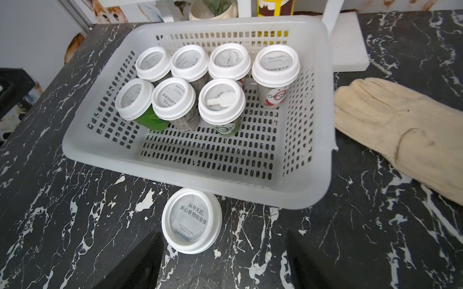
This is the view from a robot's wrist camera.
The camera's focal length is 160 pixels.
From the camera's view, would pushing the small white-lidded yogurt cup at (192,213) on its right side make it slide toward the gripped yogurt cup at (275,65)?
no
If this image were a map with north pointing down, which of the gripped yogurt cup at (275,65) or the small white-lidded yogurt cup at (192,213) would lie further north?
the small white-lidded yogurt cup
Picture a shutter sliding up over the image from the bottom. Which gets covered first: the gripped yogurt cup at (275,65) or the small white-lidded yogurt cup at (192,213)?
the small white-lidded yogurt cup
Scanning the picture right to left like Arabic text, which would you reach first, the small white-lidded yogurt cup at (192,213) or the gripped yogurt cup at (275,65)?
the gripped yogurt cup
